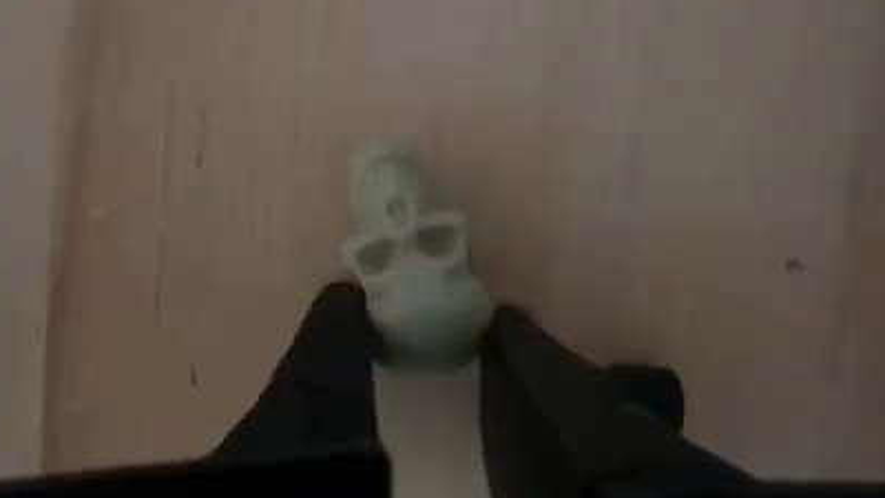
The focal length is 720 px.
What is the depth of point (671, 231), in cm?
10.9
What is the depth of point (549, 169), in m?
0.108
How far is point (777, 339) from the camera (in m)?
0.111
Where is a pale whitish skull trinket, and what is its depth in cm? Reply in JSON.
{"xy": [408, 246], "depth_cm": 9.6}
